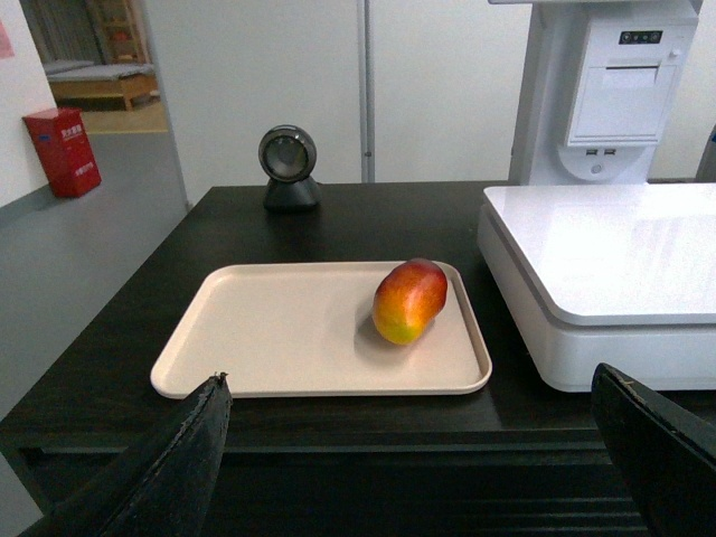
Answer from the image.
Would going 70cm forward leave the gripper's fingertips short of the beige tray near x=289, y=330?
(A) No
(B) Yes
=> (A) No
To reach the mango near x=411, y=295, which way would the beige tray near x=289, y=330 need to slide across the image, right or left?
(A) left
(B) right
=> (B) right
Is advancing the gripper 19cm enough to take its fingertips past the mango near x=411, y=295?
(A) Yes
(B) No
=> (B) No
